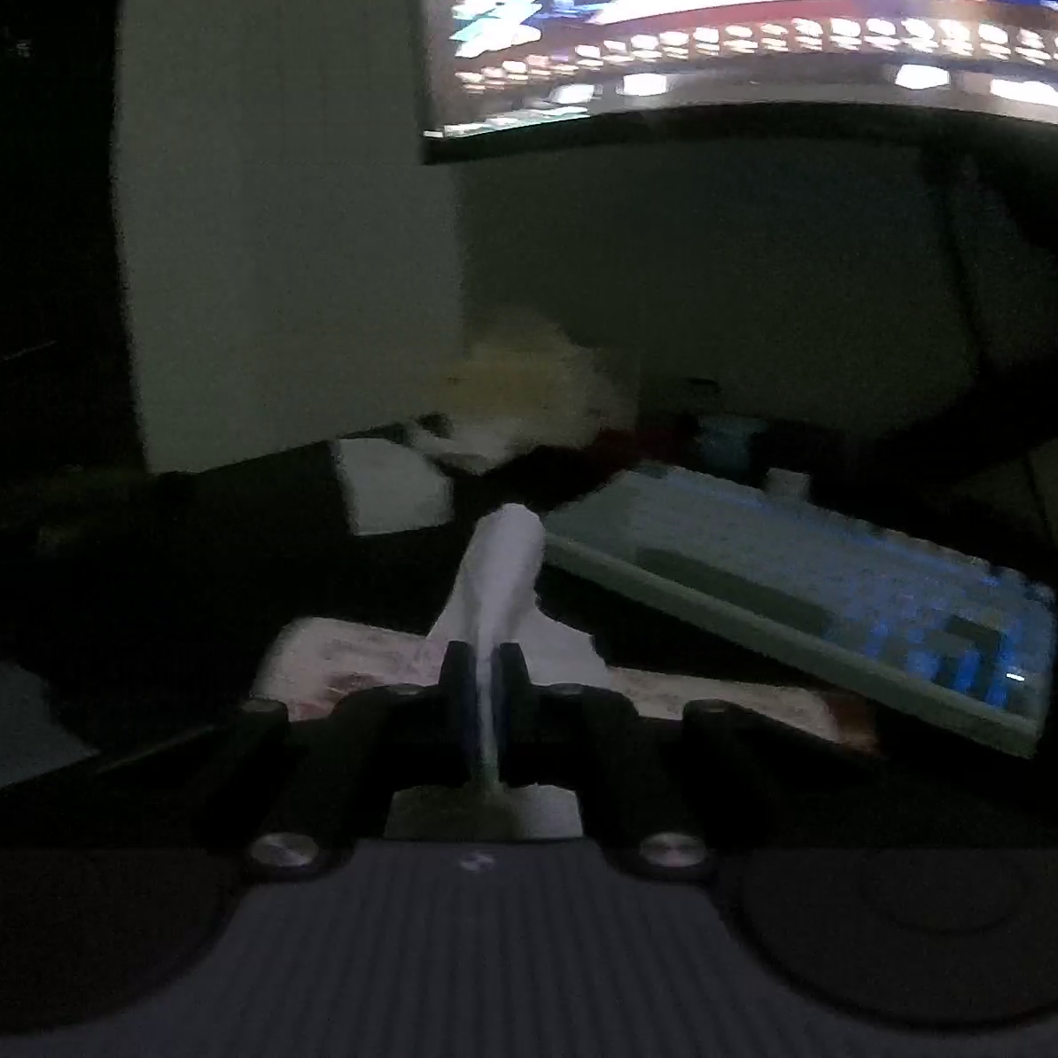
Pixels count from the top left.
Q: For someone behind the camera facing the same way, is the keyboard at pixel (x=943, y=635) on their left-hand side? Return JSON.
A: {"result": "no"}
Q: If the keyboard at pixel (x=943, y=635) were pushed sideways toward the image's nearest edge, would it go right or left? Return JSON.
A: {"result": "right"}
